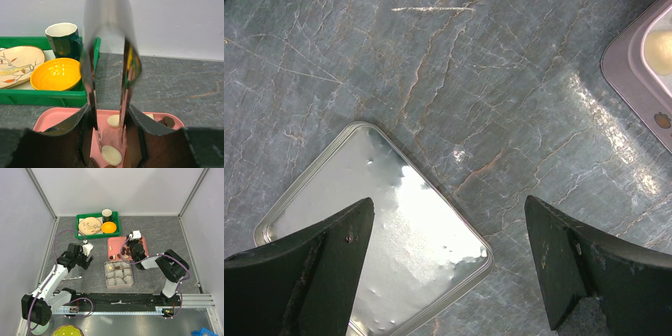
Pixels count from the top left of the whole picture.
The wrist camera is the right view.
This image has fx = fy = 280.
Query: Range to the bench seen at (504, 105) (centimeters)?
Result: 22.7
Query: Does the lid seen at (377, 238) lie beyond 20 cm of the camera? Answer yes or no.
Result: Yes
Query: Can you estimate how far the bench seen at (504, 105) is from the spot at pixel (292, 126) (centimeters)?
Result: 19.7
